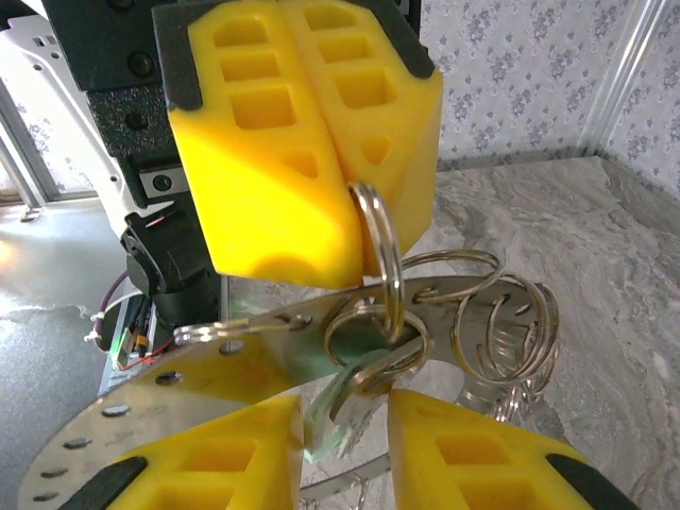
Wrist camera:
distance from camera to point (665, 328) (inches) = 19
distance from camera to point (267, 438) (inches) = 3
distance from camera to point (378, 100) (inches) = 3
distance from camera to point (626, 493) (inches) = 13
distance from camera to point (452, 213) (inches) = 26
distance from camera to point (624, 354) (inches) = 18
